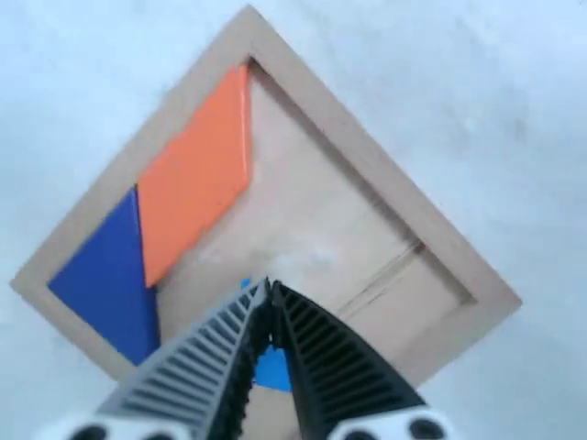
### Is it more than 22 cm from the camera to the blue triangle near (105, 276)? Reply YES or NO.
NO

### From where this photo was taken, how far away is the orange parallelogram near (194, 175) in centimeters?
That's 12.2 cm.

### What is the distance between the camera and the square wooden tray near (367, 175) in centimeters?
12.3 cm or so.

